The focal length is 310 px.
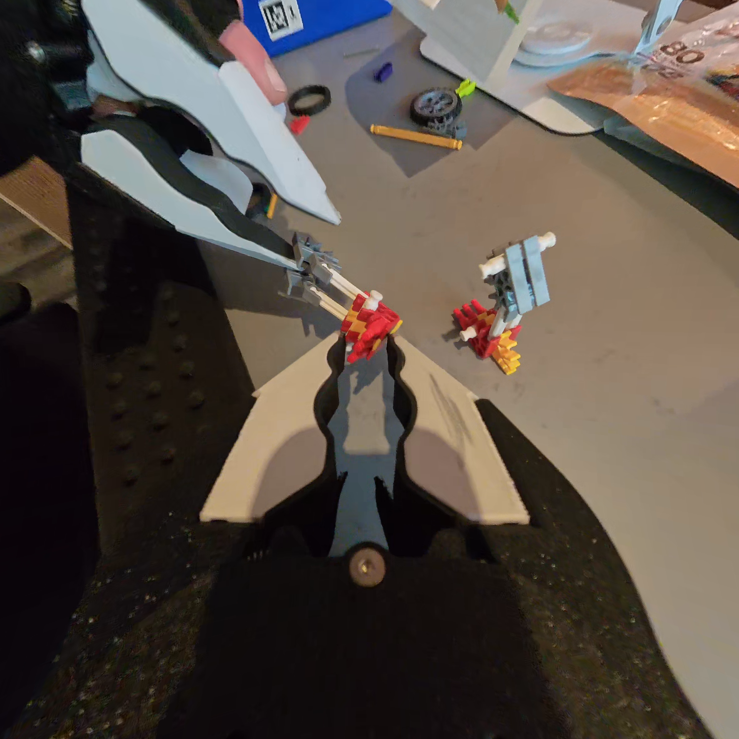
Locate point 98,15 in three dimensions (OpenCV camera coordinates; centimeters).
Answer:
(-8.8, -11.4, 10.0)

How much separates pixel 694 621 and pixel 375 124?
15.49 inches

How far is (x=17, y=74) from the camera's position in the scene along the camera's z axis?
113mm

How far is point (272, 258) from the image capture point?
156mm

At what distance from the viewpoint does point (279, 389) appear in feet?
0.320

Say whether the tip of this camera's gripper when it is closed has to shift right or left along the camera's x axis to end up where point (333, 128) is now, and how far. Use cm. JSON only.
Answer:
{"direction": "left", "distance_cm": 3.5}

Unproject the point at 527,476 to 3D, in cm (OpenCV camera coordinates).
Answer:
(3.6, 2.5, 7.2)

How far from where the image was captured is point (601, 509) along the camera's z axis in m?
0.146

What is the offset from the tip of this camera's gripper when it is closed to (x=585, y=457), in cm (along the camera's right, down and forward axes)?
(10.8, 5.9, 0.3)

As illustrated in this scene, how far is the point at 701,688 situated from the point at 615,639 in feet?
0.456

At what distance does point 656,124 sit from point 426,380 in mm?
265

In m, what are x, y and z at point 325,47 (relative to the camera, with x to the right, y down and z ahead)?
(-0.053, -0.380, 0.366)

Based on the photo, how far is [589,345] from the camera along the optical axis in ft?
0.582

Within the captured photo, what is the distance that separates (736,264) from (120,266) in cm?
41.0

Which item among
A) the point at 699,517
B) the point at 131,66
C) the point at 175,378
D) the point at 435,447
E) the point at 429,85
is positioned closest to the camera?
the point at 435,447

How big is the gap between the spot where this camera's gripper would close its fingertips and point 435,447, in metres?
0.083

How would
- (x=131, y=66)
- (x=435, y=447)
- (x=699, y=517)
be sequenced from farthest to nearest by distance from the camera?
(x=699, y=517)
(x=131, y=66)
(x=435, y=447)

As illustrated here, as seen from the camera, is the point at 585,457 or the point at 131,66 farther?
the point at 585,457

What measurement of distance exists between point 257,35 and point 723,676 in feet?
1.998

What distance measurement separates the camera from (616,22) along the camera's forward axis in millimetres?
286

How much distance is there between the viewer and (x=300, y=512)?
0.067 meters

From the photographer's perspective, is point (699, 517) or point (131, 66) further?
point (699, 517)

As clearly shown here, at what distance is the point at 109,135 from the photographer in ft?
0.412

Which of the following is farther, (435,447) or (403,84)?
(403,84)

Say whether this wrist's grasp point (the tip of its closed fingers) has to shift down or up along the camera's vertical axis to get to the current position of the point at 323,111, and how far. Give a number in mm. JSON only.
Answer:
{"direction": "up", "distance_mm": 247}

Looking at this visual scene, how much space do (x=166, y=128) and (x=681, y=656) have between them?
1.037 ft

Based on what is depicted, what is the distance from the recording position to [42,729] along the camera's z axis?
0.039 metres
